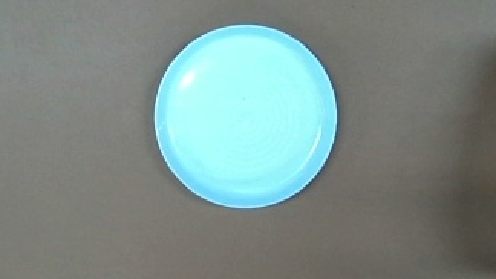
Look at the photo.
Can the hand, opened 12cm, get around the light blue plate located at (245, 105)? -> No
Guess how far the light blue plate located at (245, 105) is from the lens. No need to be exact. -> Around 61cm
